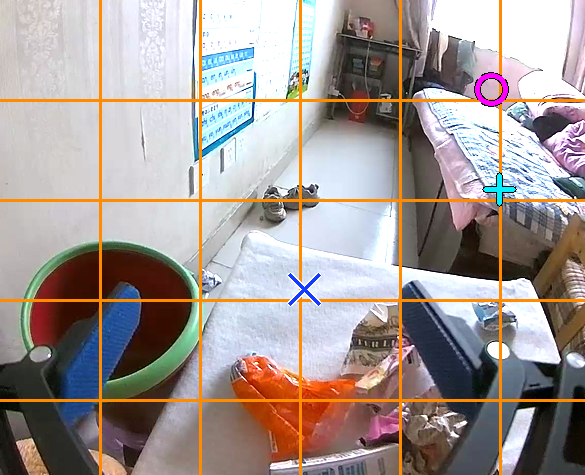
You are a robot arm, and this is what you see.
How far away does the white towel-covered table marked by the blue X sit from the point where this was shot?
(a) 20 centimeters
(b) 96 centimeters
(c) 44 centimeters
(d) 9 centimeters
c
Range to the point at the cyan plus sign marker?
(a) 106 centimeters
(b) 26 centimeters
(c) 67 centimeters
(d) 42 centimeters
c
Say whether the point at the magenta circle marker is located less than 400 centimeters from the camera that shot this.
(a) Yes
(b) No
a
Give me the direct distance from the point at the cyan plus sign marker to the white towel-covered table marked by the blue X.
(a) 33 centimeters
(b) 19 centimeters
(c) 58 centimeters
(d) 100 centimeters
c
